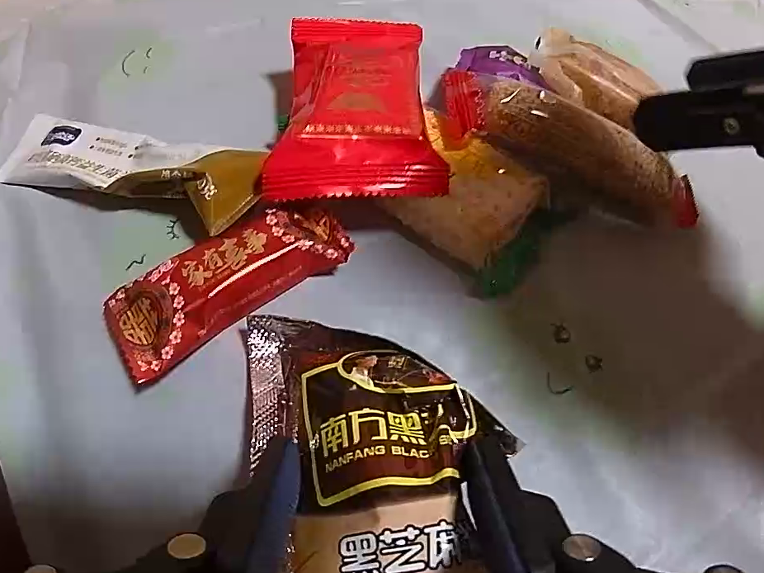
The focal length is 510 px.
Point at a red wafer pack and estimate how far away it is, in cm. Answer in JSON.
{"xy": [200, 291], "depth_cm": 14.7}
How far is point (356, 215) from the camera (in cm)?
18.6
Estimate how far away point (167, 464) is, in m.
0.136
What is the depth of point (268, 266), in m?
0.155
